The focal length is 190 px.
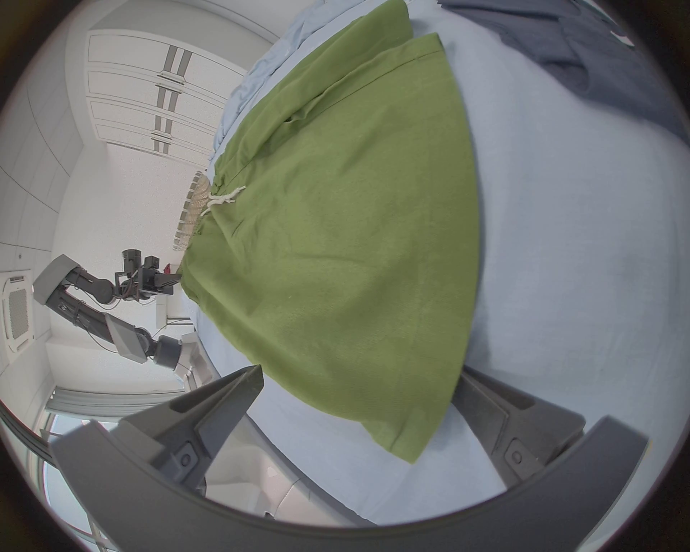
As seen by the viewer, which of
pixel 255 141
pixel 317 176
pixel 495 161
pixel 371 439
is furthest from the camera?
pixel 255 141

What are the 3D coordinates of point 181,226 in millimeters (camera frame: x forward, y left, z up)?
(393, 438, 134)

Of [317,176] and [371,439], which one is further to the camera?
[317,176]

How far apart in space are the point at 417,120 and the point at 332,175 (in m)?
0.062

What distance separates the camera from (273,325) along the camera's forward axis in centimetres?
11.8

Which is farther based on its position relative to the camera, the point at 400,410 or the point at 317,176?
the point at 317,176

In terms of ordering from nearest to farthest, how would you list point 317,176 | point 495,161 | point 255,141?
point 495,161
point 317,176
point 255,141

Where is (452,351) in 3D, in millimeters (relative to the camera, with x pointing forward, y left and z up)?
(66, -44, -30)

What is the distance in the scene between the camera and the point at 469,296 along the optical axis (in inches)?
2.48

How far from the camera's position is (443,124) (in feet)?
0.224

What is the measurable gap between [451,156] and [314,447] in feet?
0.661

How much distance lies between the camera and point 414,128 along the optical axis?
7.8 centimetres

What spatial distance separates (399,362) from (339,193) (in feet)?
0.326

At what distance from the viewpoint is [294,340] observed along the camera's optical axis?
0.107 meters

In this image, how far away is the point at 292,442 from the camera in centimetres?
12.5

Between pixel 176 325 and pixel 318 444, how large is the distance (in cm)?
358.0

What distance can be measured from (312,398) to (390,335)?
0.203 feet

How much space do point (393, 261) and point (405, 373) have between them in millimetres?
51

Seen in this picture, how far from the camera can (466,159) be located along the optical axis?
0.065 meters

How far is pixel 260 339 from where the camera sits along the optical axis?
0.136 metres

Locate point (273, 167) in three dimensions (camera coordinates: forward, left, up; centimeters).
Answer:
(16.2, 7.0, 10.9)

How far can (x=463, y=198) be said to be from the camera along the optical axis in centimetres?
6.6
